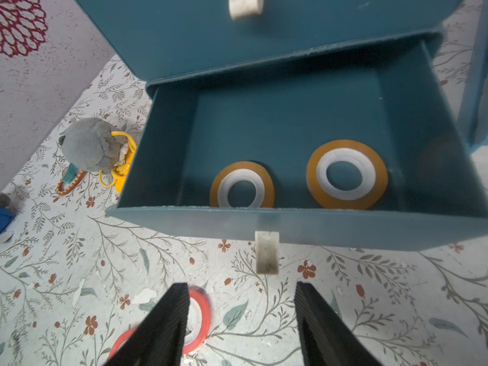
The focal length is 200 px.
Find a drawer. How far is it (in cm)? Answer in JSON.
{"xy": [262, 113], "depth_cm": 18.9}
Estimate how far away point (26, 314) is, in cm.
27.0
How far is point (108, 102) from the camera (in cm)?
44.2
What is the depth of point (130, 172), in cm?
14.3
